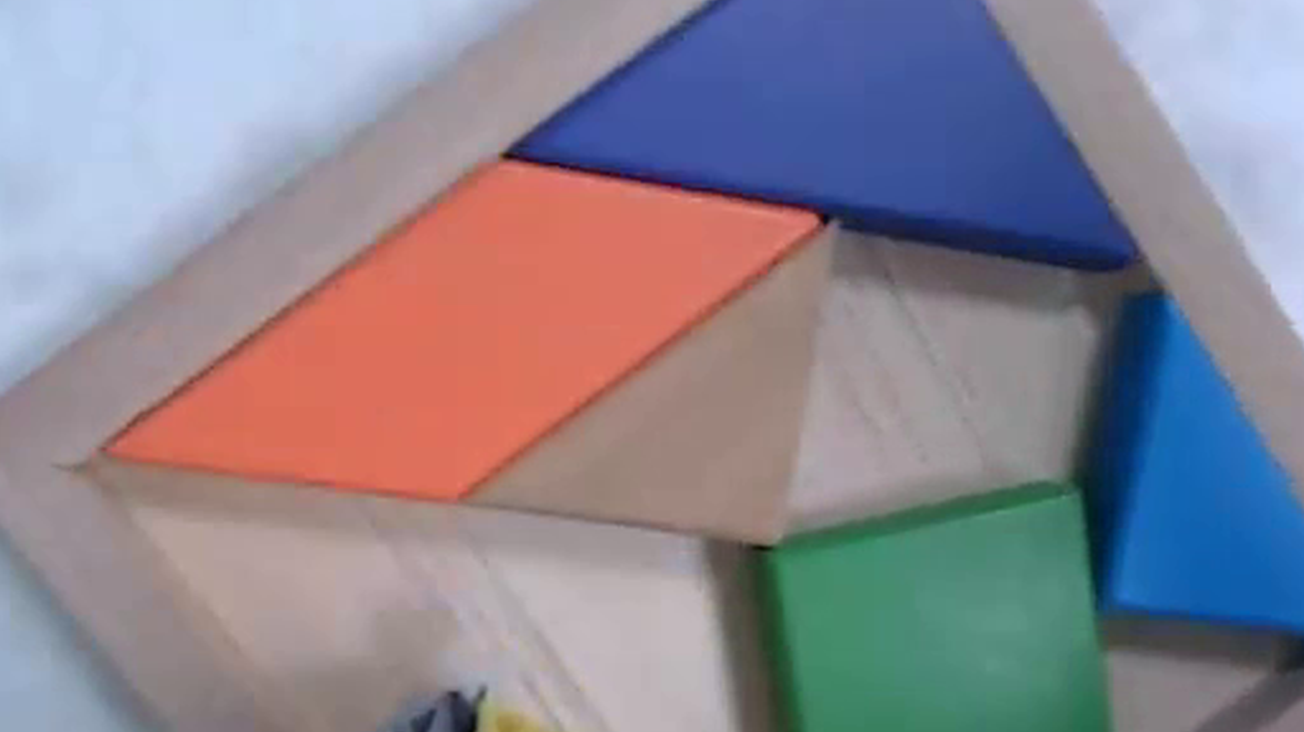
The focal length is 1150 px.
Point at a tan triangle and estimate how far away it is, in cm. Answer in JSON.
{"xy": [705, 415], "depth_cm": 13.3}
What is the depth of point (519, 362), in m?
0.130
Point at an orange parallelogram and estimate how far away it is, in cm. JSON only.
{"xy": [466, 329], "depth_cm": 13.0}
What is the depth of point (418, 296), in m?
0.129
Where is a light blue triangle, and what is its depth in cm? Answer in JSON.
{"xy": [1213, 491], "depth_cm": 13.7}
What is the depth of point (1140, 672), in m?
0.146
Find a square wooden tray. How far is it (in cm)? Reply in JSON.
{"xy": [34, 463], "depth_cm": 12.6}
